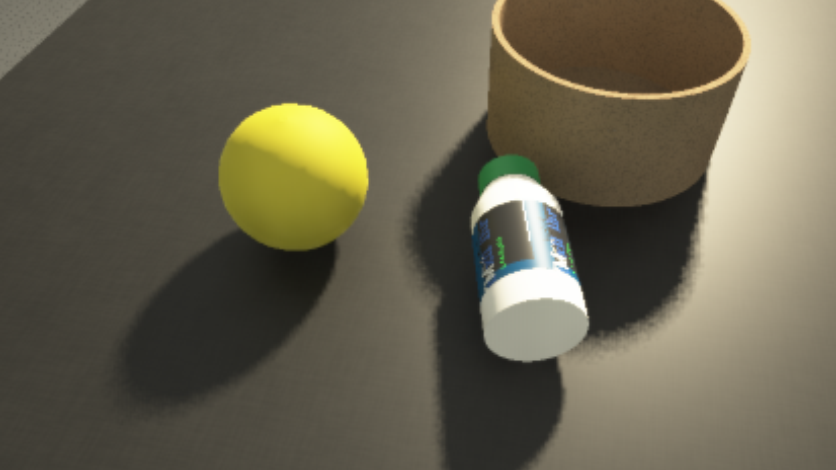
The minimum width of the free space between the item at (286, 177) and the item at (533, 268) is 5 centimetres.
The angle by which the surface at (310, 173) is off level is 49°.
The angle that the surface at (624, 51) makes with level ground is 89°.
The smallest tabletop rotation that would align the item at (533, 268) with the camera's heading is 1°.
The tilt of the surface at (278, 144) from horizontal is 24°.
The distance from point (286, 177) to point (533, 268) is 11 centimetres.
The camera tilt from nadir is 44°.
